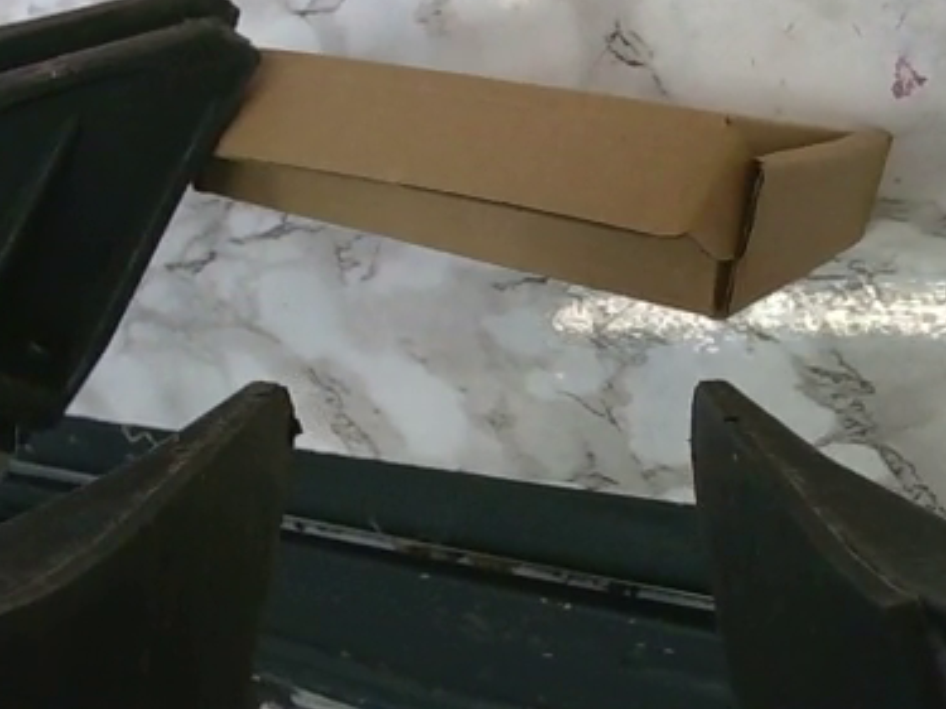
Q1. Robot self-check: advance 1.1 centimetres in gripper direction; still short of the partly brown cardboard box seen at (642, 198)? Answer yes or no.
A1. yes

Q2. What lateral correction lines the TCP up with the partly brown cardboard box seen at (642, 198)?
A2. right: 2.3 centimetres

